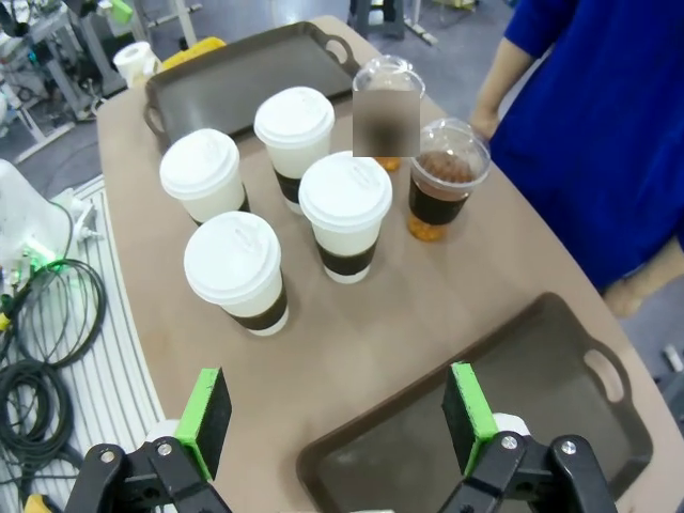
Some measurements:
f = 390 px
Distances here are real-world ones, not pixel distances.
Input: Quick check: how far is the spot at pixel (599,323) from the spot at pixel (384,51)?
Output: approximately 85.9 inches
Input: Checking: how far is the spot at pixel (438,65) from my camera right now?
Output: approximately 81.2 inches
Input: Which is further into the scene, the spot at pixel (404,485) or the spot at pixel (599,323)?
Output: the spot at pixel (599,323)
